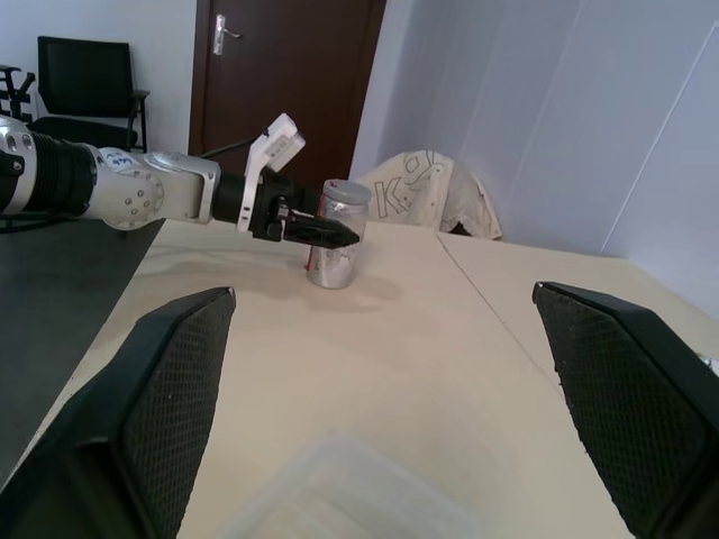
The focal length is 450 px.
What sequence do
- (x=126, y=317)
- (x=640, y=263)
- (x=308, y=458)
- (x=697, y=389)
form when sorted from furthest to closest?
(x=640, y=263), (x=126, y=317), (x=308, y=458), (x=697, y=389)

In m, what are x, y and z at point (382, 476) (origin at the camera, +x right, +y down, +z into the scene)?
(0.017, 0.130, 0.276)

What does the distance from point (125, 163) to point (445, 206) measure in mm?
1034

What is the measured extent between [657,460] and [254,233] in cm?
39.8

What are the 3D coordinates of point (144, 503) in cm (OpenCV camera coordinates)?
(-2.9, 3.2, 6.0)

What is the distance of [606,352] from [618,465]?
1.8cm

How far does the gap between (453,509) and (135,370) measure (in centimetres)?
25.7

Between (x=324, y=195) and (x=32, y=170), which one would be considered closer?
(x=32, y=170)

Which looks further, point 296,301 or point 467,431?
point 296,301

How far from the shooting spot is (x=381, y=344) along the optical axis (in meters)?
0.410

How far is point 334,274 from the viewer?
1.559 ft

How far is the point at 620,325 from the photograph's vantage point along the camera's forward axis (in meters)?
0.074

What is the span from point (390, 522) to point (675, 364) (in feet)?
0.744

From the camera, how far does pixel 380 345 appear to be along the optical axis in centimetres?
40.8

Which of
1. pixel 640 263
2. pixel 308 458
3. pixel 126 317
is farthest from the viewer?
pixel 640 263

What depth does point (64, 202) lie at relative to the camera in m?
0.327

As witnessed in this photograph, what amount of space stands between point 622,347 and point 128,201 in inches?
14.81

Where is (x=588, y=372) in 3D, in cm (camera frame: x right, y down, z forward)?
(4.3, 1.9, 8.2)

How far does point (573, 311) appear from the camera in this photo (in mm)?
88

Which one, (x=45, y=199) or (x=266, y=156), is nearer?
(x=45, y=199)

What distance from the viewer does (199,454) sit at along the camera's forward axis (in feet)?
0.256

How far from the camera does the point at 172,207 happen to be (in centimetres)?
39.9

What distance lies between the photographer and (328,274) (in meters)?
0.474
